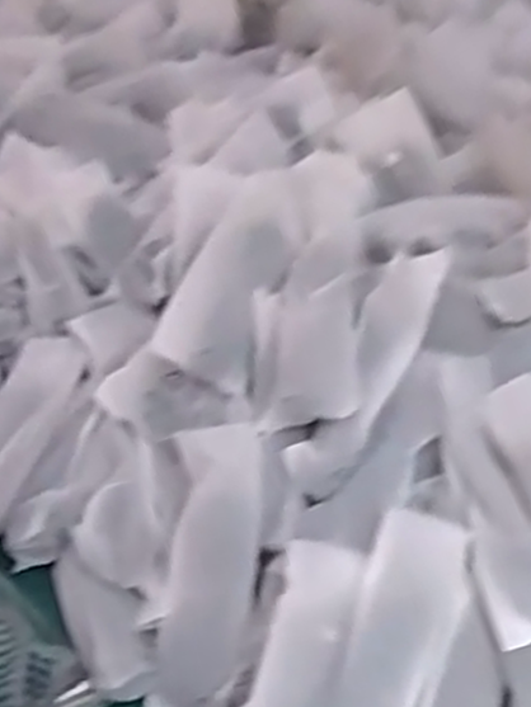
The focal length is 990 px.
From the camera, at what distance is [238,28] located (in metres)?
0.826

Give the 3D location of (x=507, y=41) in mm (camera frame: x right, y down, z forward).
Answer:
(222, -288, 956)

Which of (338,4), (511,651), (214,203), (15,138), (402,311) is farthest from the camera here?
(338,4)

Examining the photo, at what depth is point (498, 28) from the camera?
95.7 centimetres

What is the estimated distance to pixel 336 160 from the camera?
2.049ft

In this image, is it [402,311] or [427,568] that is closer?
[427,568]

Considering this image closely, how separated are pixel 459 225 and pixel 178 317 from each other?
0.187 m

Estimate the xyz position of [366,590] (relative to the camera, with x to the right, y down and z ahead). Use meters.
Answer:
(0.050, 0.117, 0.488)

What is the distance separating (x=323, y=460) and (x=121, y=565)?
0.398ft

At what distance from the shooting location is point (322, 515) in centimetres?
53.0

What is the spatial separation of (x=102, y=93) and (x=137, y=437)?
1.065ft

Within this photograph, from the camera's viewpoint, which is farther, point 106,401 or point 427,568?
point 106,401

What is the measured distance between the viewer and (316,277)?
56.3 cm

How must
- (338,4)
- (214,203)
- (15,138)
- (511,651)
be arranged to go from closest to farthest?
(511,651)
(214,203)
(15,138)
(338,4)

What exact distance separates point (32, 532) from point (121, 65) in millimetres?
424

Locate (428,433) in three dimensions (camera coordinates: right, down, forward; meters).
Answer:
(0.088, 0.044, 0.542)

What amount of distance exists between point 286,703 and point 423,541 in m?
0.104

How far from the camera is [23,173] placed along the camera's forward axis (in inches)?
26.07

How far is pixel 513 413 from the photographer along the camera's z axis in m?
0.501

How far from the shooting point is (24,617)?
51.0cm

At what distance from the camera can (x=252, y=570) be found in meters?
0.509

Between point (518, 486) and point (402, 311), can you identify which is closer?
point (518, 486)

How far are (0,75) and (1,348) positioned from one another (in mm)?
232
